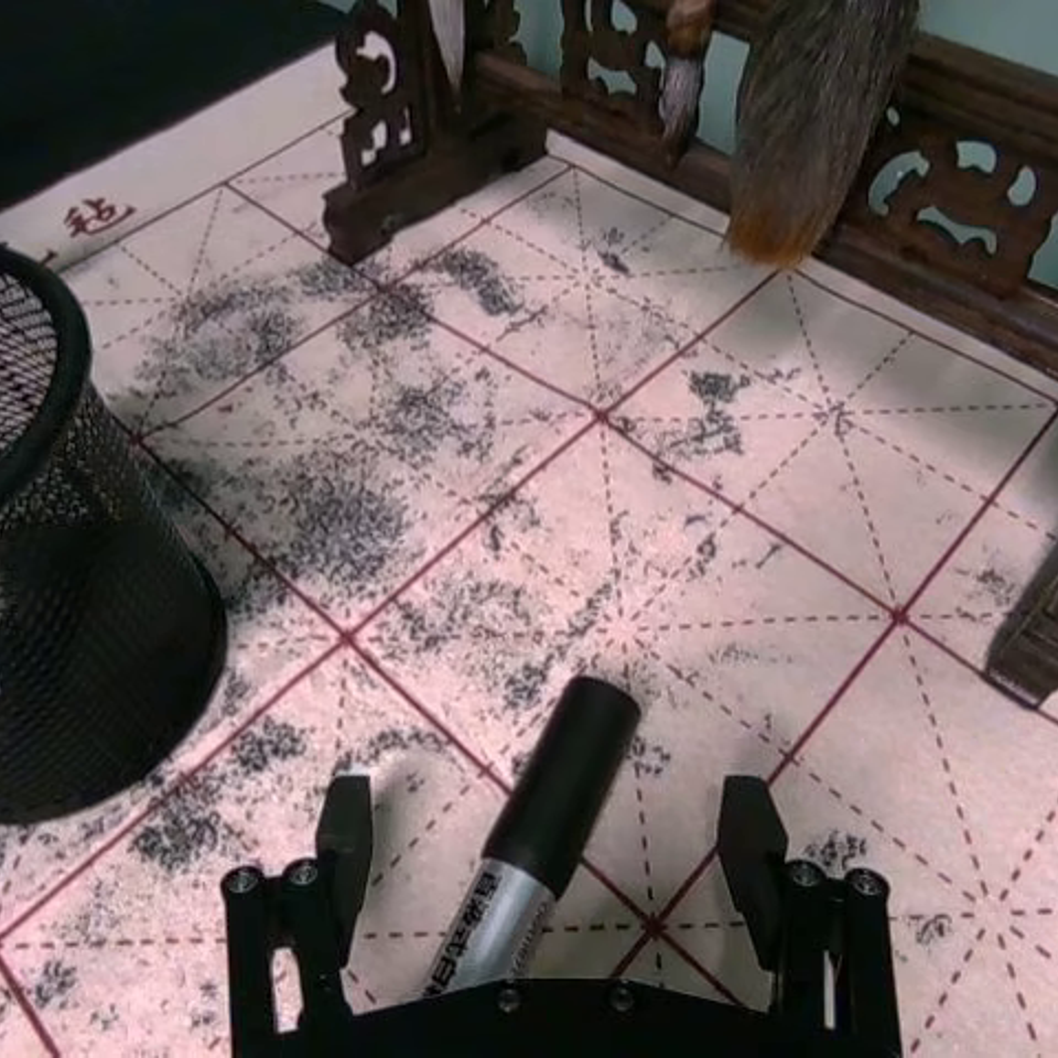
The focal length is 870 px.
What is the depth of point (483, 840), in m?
0.196
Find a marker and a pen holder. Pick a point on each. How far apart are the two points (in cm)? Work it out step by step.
Marker: at (534, 849), depth ~ 17.9 cm
Pen holder: at (98, 616), depth ~ 17.5 cm
Gap in the image plane ~ 10.1 cm
Depth gap = 17.9 - 17.5 = 0.4 cm
Straight-line distance = sqrt(gap in the image plane**2 + depth gap**2) = sqrt(10.1**2 + 0.4**2) = 10.1 cm
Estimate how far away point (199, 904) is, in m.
0.190
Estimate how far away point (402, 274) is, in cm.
31.0
